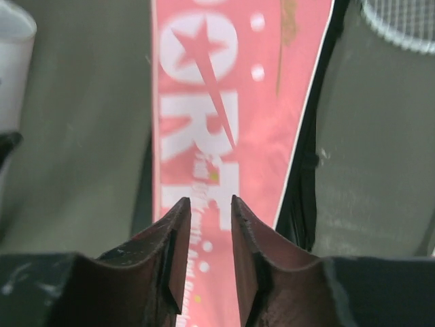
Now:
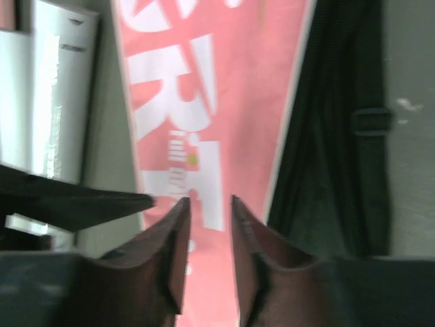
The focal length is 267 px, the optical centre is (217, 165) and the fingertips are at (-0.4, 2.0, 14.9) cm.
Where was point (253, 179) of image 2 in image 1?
[267, 194]
